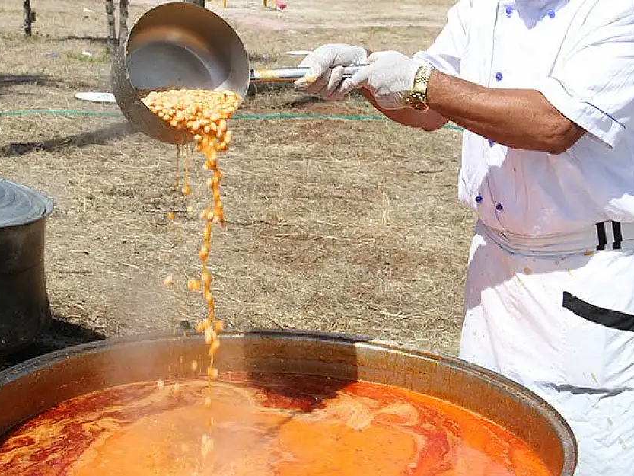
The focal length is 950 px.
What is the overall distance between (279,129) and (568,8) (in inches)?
259

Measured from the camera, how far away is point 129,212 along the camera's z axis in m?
6.39

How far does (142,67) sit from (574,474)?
5.55 ft

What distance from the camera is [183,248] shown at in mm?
5843

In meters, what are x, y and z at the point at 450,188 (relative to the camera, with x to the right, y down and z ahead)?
(1.06, -0.39, 7.57)

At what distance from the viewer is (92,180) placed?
6960 millimetres

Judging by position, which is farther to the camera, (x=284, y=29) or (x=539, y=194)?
(x=284, y=29)

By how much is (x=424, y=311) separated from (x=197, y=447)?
9.47 feet

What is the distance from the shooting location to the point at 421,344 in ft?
16.0

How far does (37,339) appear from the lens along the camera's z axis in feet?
14.0

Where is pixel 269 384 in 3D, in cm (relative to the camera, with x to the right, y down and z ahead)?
(-14, 44, 285)

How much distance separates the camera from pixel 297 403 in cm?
279

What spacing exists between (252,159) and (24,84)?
11.2 ft

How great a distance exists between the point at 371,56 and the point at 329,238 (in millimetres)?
3545

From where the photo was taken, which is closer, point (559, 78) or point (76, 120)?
point (559, 78)

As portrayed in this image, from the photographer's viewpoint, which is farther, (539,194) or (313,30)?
(313,30)

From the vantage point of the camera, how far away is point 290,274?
5631mm

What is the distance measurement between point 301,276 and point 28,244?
219 cm

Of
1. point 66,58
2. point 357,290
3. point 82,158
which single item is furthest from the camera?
point 66,58

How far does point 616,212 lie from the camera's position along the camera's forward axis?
2489mm

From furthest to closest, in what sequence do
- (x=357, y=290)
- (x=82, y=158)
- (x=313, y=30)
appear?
(x=313, y=30)
(x=82, y=158)
(x=357, y=290)

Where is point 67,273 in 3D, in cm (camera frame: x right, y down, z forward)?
(-139, 20, 525)

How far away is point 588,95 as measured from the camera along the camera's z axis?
235 centimetres
